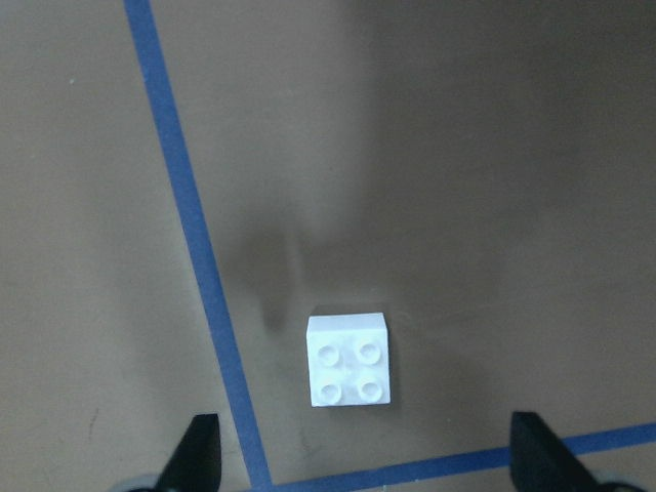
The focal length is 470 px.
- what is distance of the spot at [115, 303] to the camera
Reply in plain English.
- Relative to the camera, the spot at [115, 303] sits at a depth of 20.5 cm.
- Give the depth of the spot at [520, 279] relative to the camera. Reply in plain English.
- Relative to the camera, the spot at [520, 279] sits at a depth of 19.8 cm.
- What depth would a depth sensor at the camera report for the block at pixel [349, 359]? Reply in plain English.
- From where the picture was taken, the block at pixel [349, 359] is about 18.8 cm away.
